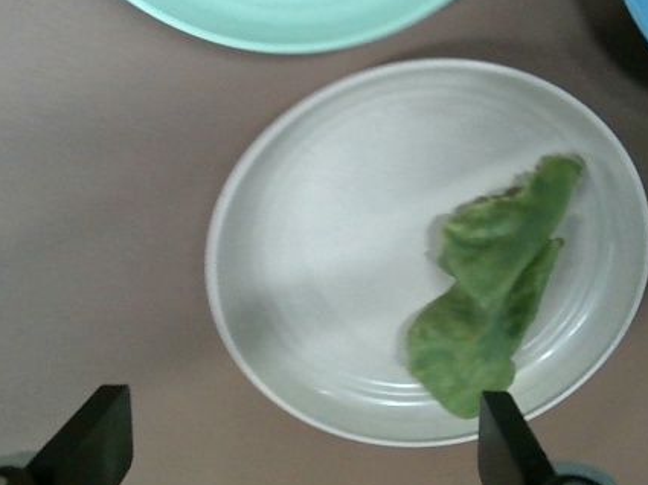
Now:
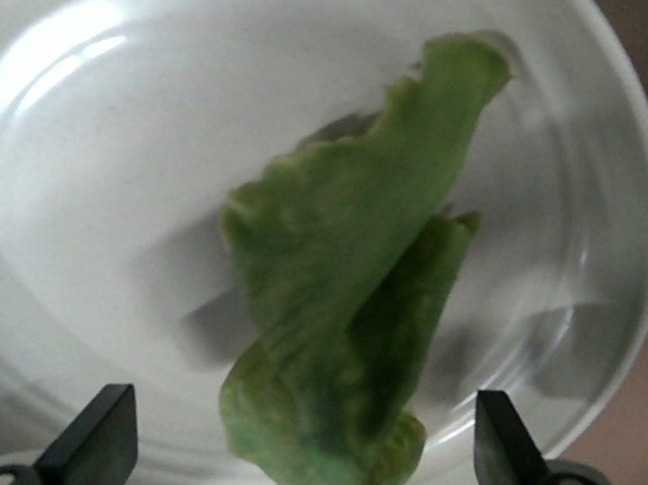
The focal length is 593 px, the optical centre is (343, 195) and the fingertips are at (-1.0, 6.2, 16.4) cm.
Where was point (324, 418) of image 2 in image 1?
[494, 329]
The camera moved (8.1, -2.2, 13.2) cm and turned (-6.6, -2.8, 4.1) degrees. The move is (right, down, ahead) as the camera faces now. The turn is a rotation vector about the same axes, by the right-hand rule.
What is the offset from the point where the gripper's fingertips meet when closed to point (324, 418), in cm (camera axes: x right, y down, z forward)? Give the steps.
In image 1: (494, 329)
Lens distortion: small
With the camera's turn undone = (494, 329) rotated by (6.6, 2.8, -4.1) degrees = (529, 248)
Shift in x = 529 - 324 = 205 px
Pixels from centre = 529 - 343 = 186 px
Depth = (focal length * move right - pixels from centre * move ahead) / shift = (593 * 8.1 - 186 * 13.2) / 205 = (4803.3 - 2455.2) / 205 = 2348.1 / 205 = 11.5 cm
Right of the camera = (x - centre x) * depth / focal length = (324 - 343) * 11.5 / 593 = -0.4 cm
Down from the camera = (y - centre y) * depth / focal length = (418 - 195) * 11.5 / 593 = 4.3 cm
From the fingertips = (right, down, depth) - fingertips = (-0.4, 4.3, 11.5) - (-1.0, 6.2, 16.4) = (0.6, -1.9, -4.9) cm
Would closing now pinch that exact spot? no
